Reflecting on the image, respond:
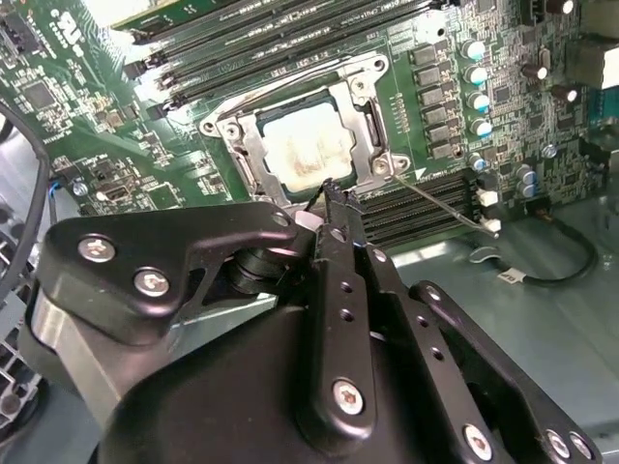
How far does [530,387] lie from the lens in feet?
0.30

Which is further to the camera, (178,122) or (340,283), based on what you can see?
(178,122)

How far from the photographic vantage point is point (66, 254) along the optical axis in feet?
0.21

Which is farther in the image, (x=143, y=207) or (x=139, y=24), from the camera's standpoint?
(x=143, y=207)

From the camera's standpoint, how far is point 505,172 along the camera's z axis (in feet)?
0.73

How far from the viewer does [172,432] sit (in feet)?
0.17

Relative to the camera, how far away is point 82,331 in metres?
0.07

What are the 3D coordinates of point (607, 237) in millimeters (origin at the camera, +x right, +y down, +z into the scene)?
(156, 4, 197)

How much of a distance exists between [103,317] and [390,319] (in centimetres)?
6.4

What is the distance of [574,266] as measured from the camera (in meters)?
0.20

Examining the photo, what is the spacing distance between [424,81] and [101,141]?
173 millimetres

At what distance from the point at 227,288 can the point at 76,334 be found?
44mm

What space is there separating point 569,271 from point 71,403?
0.31m

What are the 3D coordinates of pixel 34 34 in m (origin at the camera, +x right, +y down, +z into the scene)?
(-0.129, -0.093, 0.179)

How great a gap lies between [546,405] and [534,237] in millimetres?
164

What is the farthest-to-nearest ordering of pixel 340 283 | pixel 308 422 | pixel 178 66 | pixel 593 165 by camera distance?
1. pixel 593 165
2. pixel 178 66
3. pixel 340 283
4. pixel 308 422

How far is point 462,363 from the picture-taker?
101 millimetres

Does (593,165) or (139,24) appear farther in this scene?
(593,165)

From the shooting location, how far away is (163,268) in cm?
7.3

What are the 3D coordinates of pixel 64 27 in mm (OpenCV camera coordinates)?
(-114, -95, 178)

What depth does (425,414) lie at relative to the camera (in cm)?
7.1

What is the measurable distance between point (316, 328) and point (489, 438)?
0.04m

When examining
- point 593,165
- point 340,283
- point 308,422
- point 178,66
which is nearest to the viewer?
point 308,422
